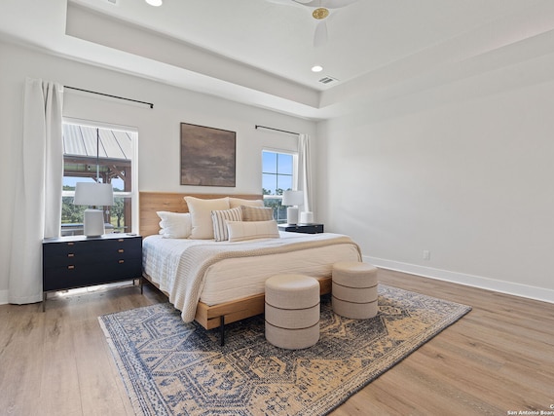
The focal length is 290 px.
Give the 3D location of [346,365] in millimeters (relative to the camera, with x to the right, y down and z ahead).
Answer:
(466, 1060, 1923)

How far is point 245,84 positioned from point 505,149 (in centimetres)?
346

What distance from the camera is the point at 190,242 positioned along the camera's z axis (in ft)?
10.3

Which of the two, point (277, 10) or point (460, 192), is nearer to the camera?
point (277, 10)

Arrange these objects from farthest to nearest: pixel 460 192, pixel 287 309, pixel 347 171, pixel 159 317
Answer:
pixel 347 171
pixel 460 192
pixel 159 317
pixel 287 309

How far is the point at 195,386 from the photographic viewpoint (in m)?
1.72

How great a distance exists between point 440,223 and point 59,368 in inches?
176

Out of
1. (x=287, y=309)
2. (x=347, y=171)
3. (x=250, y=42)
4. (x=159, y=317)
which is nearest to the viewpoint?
(x=287, y=309)

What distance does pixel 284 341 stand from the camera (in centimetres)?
211

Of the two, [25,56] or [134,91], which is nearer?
[25,56]

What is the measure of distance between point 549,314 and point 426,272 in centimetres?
148

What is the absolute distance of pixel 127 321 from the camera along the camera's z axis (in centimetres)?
261

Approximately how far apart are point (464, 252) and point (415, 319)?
180cm

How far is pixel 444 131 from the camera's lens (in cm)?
406

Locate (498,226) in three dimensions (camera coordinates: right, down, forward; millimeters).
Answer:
(2808, 235, 3613)

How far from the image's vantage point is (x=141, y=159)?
386 centimetres

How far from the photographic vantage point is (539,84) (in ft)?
10.7

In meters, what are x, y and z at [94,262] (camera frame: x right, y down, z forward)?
(-1.95, 0.58, 3.09)

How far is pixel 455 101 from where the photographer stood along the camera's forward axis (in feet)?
12.9

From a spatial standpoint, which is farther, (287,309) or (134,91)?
(134,91)

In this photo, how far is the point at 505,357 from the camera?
206 centimetres

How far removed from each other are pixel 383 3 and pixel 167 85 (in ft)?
9.40

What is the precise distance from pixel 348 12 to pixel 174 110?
101 inches
